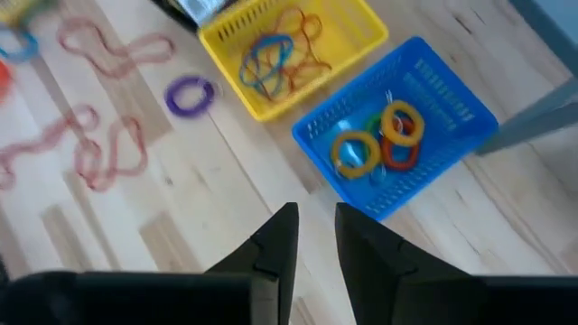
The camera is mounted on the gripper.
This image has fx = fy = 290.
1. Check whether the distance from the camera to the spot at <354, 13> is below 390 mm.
yes
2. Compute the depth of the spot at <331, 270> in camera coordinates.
302 mm.
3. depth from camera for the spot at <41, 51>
The camera is 356 mm from the spot at <41, 51>.
